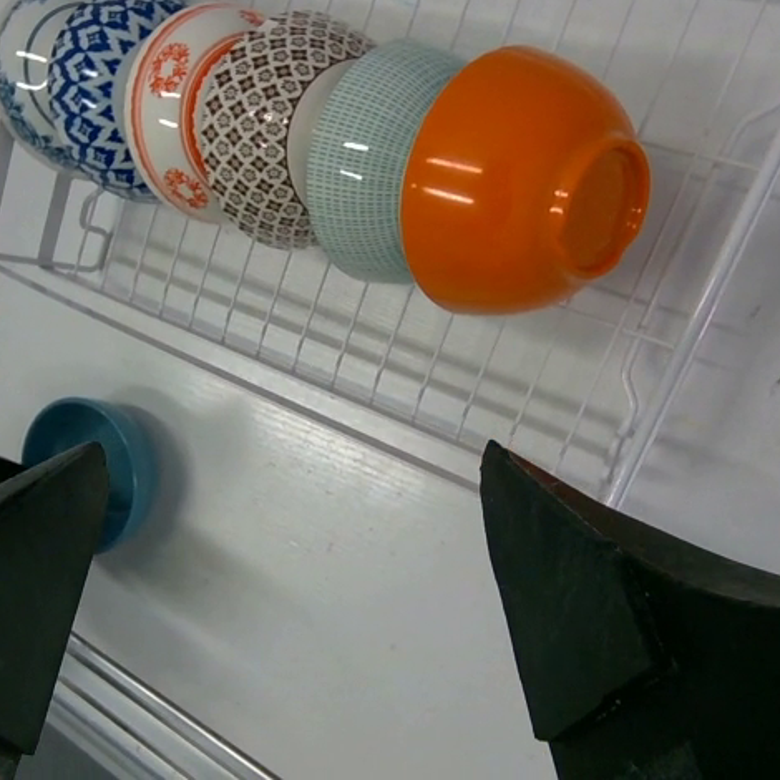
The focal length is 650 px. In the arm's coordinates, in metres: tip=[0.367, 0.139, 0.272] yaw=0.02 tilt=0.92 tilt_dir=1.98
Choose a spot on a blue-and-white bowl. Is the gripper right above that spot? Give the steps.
Blue-and-white bowl: at (37, 15)
Going straight down, the gripper lands at: (508, 392)
Offset right in the picture ≈ -0.227 m
Offset up in the picture ≈ 0.208 m
Picture right, in the arm's axes = (cos(yaw), sin(yaw)) = (cos(0.02), sin(0.02)) = (1.000, 0.020)
Picture up, in the arm's axes = (-sin(yaw), cos(yaw)) = (-0.020, 1.000)
Move = offset right × picture right + offset up × picture up = -0.227 × (1.000, 0.020) + 0.208 × (-0.020, 1.000) = (-0.231, 0.203) m
Goal = tip + move = (0.367, 0.139) + (-0.231, 0.203) = (0.136, 0.342) m
Length of the move = √((-0.231)² + 0.203²) = 0.308 m
Lined up (within 0.02 m)? 0.308 ≥ 0.02, so no
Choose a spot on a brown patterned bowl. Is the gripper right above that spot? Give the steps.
Brown patterned bowl: at (273, 83)
Going straight down, the gripper lands at: (508, 392)
Offset right in the picture ≈ -0.074 m
Offset up in the picture ≈ 0.141 m
Picture right, in the arm's axes = (cos(yaw), sin(yaw)) = (cos(0.02), sin(0.02)) = (1.000, 0.020)
Picture up, in the arm's axes = (-sin(yaw), cos(yaw)) = (-0.020, 1.000)
Move = offset right × picture right + offset up × picture up = -0.074 × (1.000, 0.020) + 0.141 × (-0.020, 1.000) = (-0.077, 0.140) m
Goal = tip + move = (0.367, 0.139) + (-0.077, 0.140) = (0.290, 0.279) m
Length of the move = √((-0.077)² + 0.140²) = 0.160 m
Lined up (within 0.02 m)? 0.160 ≥ 0.02, so no
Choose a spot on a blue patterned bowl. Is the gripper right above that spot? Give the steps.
Blue patterned bowl: at (95, 48)
Going straight down, the gripper lands at: (508, 392)
Offset right in the picture ≈ -0.176 m
Offset up in the picture ≈ 0.176 m
Picture right, in the arm's axes = (cos(yaw), sin(yaw)) = (cos(0.02), sin(0.02)) = (1.000, 0.020)
Picture up, in the arm's axes = (-sin(yaw), cos(yaw)) = (-0.020, 1.000)
Move = offset right × picture right + offset up × picture up = -0.176 × (1.000, 0.020) + 0.176 × (-0.020, 1.000) = (-0.180, 0.172) m
Goal = tip + move = (0.367, 0.139) + (-0.180, 0.172) = (0.187, 0.311) m
Length of the move = √((-0.180)² + 0.172²) = 0.249 m
Lined up (within 0.02 m)? 0.249 ≥ 0.02, so no
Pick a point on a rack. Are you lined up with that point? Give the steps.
Rack: at (716, 67)
Going straight down, the gripper lands at: (508, 392)
Offset right in the picture ≈ 0.102 m
Offset up in the picture ≈ 0.167 m
Picture right, in the arm's axes = (cos(yaw), sin(yaw)) = (cos(0.02), sin(0.02)) = (1.000, 0.020)
Picture up, in the arm's axes = (-sin(yaw), cos(yaw)) = (-0.020, 1.000)
Move = offset right × picture right + offset up × picture up = 0.102 × (1.000, 0.020) + 0.167 × (-0.020, 1.000) = (0.099, 0.169) m
Goal = tip + move = (0.367, 0.139) + (0.099, 0.169) = (0.466, 0.308) m
Length of the move = √(0.099² + 0.169²) = 0.196 m
Lined up (within 0.02 m)? 0.196 ≥ 0.02, so no
